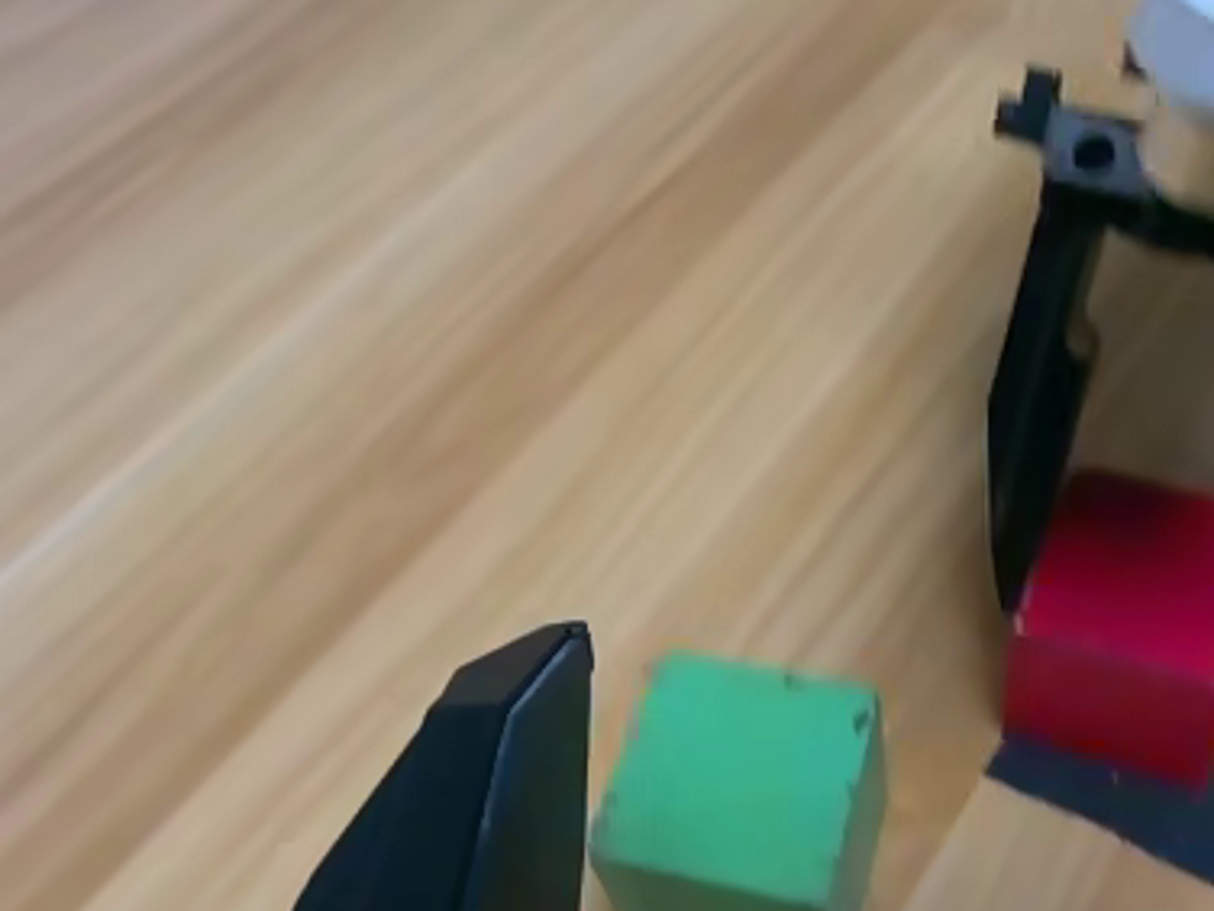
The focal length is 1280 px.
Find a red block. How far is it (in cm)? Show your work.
Pixel: (1134, 641)
Endpoints: (1099, 757), (1178, 491)
Size in the image = √((1178 − 1099)² + (757 − 491)²) = 277 px
Real size ≈ 5.2 cm
Distance = focal length × real size / size in the image = 1280 × 5.2 / 277 = 24.0 cm
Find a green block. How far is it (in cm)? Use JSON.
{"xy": [747, 793], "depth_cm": 20.8}
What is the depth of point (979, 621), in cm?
27.0
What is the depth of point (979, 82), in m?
0.380
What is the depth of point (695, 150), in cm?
37.2
